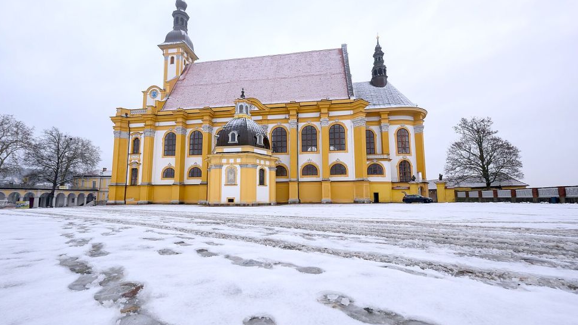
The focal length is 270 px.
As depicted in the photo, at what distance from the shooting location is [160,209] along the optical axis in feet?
53.5

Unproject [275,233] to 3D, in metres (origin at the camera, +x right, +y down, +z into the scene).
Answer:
(-0.26, 1.39, 5.23)

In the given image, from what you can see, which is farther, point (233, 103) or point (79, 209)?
point (233, 103)

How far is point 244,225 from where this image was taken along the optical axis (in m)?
6.64

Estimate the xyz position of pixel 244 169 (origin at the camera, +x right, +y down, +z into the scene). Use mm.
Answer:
(-3427, 549, 20666)

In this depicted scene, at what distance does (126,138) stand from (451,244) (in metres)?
31.6

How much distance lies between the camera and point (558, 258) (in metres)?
3.19

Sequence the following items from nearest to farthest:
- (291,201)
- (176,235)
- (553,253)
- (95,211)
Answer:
1. (553,253)
2. (176,235)
3. (95,211)
4. (291,201)

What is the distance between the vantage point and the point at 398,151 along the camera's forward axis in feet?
85.9

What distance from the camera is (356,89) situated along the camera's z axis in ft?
101

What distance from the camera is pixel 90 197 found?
188 feet

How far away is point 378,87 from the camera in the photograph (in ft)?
98.5

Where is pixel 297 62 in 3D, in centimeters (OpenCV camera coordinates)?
(108, -1203, 3186)

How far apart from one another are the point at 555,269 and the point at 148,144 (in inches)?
1196

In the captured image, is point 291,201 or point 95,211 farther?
point 291,201

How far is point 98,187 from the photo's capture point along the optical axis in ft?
194

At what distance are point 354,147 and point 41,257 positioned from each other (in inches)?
903

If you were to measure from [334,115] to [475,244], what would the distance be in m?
21.9

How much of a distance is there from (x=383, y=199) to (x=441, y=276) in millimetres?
22986

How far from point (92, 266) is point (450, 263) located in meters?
3.86

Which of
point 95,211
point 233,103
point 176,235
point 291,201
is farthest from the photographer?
point 233,103

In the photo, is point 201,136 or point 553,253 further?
point 201,136

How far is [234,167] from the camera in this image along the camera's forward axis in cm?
2078
